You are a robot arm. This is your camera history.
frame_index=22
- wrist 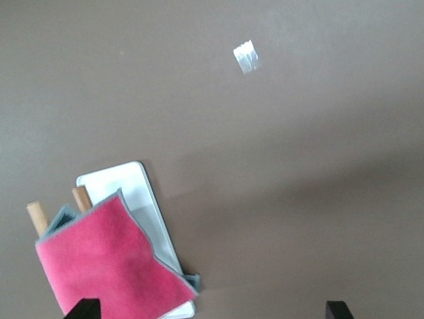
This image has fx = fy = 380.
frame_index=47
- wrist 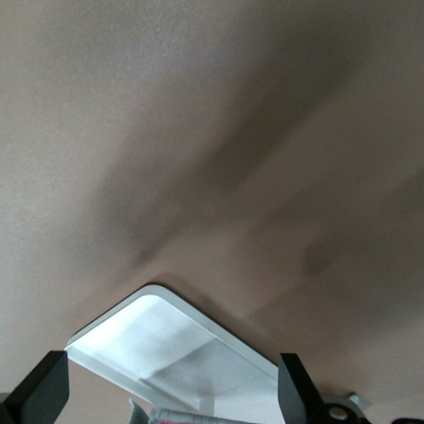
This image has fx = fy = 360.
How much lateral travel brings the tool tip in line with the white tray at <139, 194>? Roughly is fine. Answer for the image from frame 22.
5 inches left.
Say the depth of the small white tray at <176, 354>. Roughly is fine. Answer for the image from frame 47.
~10 inches.
